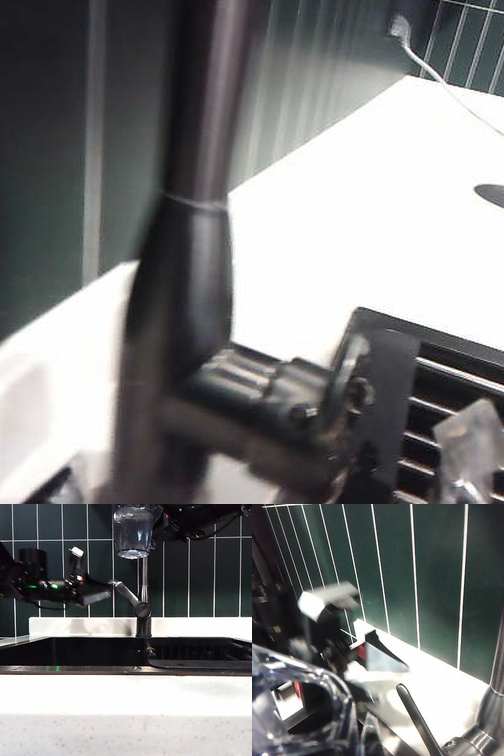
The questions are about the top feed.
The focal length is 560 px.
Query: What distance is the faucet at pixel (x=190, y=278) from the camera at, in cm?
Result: 18 cm
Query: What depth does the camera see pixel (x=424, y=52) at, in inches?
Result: 71 in
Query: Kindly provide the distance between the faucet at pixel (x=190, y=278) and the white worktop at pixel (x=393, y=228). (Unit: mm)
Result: 483 mm
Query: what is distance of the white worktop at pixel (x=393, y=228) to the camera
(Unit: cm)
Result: 62 cm
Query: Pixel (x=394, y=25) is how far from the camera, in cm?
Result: 103 cm
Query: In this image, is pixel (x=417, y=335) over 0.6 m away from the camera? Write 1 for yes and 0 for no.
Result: 0
